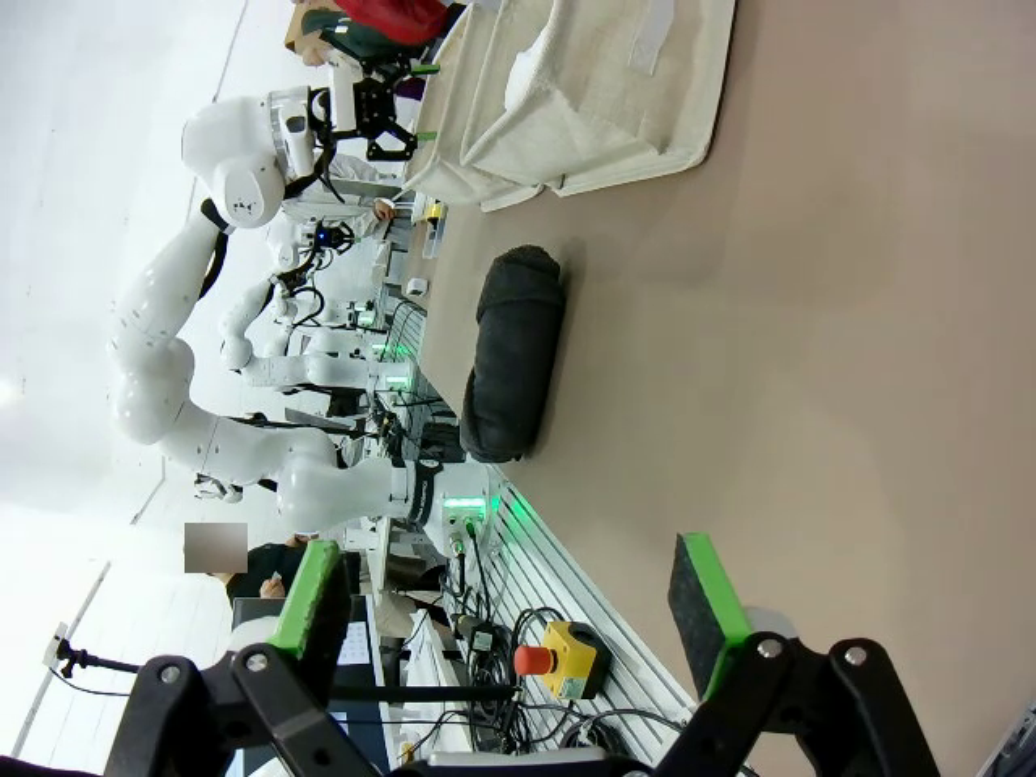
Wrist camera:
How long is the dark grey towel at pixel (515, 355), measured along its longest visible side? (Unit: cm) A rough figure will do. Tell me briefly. Around 21 cm long.
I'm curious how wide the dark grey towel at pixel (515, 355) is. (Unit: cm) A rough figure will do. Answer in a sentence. It's about 7 cm across.
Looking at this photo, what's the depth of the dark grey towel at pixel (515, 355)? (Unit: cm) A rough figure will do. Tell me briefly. Looks like 55 cm.
